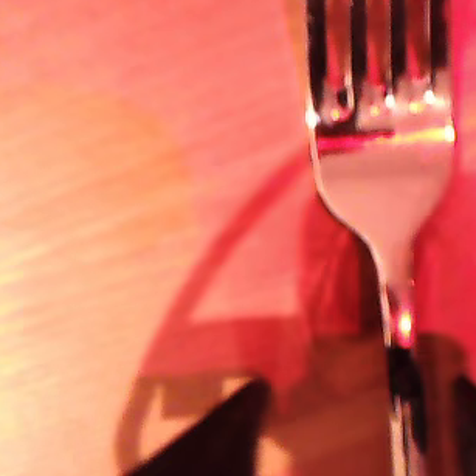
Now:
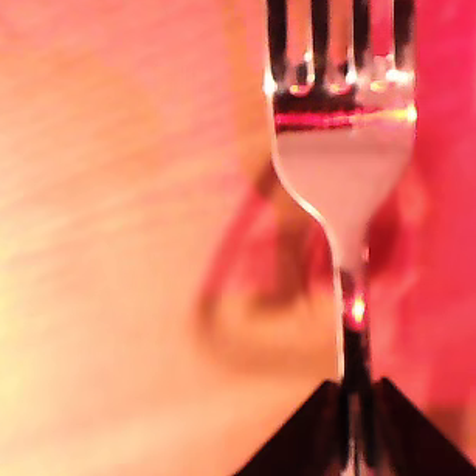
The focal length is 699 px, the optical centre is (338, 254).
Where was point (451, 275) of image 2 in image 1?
out of view
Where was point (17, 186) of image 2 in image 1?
out of view
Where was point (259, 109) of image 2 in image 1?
[264, 125]
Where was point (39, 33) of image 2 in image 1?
[18, 39]
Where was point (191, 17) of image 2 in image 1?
[189, 23]
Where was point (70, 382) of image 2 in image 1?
[43, 436]
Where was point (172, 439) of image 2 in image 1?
out of view
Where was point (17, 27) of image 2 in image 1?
out of view
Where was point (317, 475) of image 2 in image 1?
on the gripper
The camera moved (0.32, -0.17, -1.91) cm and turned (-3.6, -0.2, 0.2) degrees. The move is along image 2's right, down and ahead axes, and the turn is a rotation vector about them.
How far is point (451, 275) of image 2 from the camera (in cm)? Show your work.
In image 1: out of view, so can't triangulate
Estimated depth ≈ 16.2 cm
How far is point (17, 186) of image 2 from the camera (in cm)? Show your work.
In image 1: out of view, so can't triangulate
Estimated depth ≈ 15.5 cm
